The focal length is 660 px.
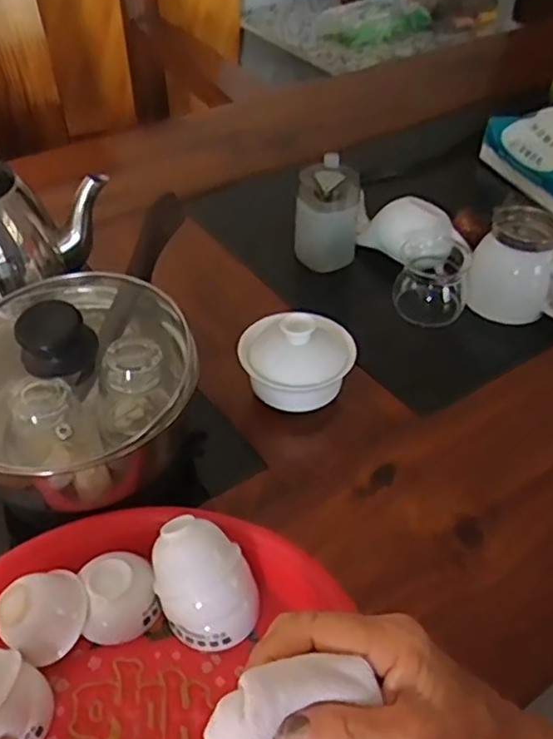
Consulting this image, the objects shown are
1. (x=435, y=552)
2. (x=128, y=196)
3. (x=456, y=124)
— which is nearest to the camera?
(x=435, y=552)

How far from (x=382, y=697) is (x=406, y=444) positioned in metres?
0.234

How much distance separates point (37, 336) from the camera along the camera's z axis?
0.375 meters

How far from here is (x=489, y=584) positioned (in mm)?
396

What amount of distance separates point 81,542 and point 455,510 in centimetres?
24.3

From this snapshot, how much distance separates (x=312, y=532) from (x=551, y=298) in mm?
307

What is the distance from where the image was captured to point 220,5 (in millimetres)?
1596

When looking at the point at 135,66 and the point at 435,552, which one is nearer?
the point at 435,552

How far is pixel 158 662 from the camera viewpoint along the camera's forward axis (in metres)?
0.357

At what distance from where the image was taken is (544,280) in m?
0.567

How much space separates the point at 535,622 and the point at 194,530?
21.3 cm

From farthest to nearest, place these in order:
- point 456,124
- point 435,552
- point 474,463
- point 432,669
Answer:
1. point 456,124
2. point 474,463
3. point 435,552
4. point 432,669

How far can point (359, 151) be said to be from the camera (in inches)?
34.05

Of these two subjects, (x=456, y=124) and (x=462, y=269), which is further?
(x=456, y=124)

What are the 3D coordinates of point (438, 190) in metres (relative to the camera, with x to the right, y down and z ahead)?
(0.202, -0.221, 0.840)

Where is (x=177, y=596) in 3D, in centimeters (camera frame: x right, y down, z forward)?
(-5.5, 12.7, 35.8)

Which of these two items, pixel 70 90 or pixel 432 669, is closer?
pixel 432 669

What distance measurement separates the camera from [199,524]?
14.55 inches

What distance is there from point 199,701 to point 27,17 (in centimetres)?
133.4

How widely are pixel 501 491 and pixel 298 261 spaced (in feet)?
1.029

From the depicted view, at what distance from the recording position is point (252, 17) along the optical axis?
1734 millimetres

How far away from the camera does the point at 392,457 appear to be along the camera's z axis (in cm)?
46.7

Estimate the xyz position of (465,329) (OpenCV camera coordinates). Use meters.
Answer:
(0.173, -0.035, 0.608)
